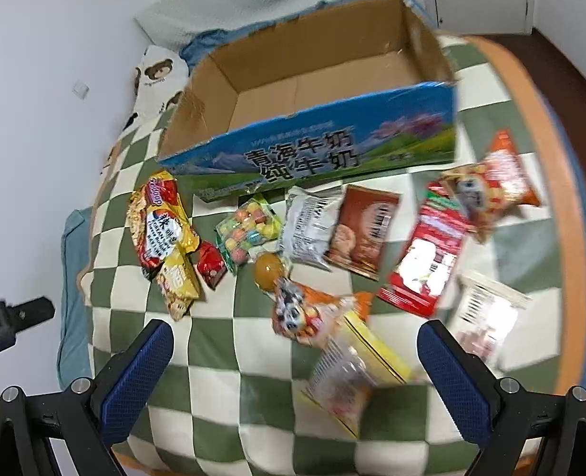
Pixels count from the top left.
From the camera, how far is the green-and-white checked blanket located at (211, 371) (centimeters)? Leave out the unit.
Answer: 33.9
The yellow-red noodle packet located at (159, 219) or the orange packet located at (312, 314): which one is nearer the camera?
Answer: orange packet
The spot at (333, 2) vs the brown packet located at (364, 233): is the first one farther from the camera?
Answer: Yes.
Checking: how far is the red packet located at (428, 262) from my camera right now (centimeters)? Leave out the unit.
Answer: 25.9
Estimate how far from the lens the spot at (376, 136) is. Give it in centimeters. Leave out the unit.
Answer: 25.7
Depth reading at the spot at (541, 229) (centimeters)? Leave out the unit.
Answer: 21.9
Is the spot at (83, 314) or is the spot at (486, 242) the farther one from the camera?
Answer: spot at (83, 314)
